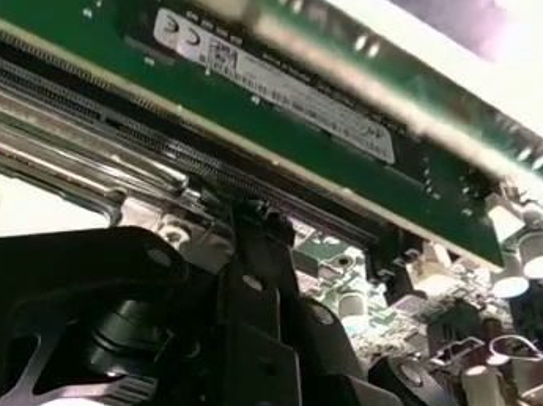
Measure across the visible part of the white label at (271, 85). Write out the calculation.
Real size: about 4.7 cm
Opposite edges: (155, 22), (392, 150)
Size in the image = sqrt((392 - 155)^2 + (150 - 22)^2) = 269 px
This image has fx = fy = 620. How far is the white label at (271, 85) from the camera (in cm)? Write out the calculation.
Distance from the camera = focal length * real size / size in the image = 620 * 4.7 / 269 = 10.8 cm
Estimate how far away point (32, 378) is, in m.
0.10
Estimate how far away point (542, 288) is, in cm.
16.3
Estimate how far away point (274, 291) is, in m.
0.12
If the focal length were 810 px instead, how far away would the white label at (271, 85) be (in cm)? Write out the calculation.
Distance from the camera = focal length * real size / size in the image = 810 * 4.7 / 269 = 14.2 cm
